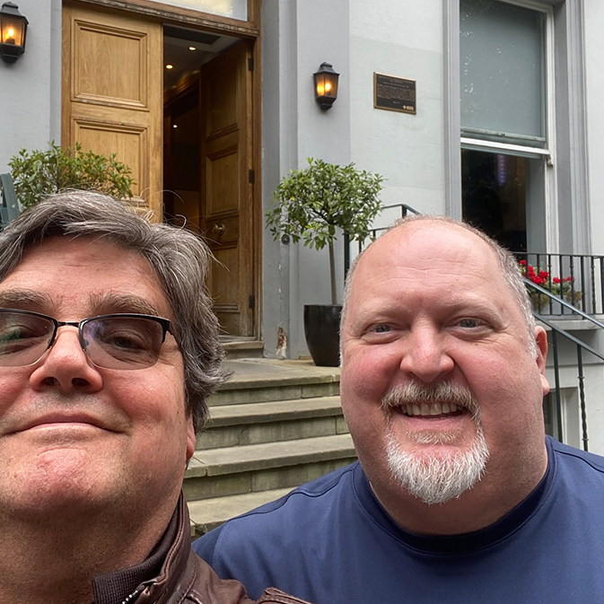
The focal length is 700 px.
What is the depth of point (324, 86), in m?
5.355
